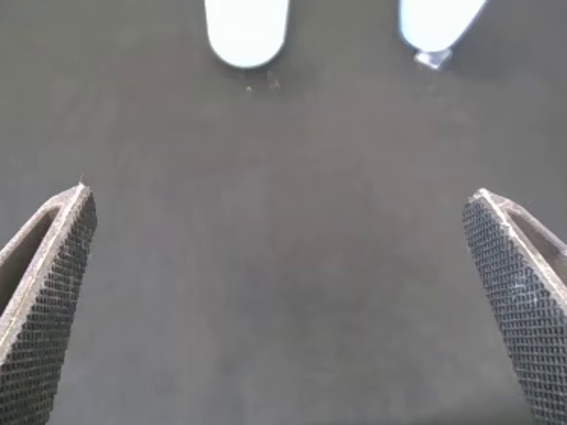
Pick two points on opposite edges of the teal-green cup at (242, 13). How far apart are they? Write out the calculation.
True span ≈ 6.6 cm
Endpoints: (205, 13), (288, 13)
Apparent span = 288 − 205 = 83 px
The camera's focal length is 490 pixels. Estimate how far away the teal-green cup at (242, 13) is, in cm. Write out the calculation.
Distance = focal length × true span ÷ apparent span = 490 × 6.6 ÷ 83 = 39.0 cm
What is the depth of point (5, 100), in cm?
43.0
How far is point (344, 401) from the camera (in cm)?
29.6
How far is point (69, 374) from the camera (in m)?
0.310
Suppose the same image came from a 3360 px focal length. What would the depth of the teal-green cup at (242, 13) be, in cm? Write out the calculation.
Distance = focal length × true span ÷ apparent span = 3360 × 6.6 ÷ 83 = 267.2 cm
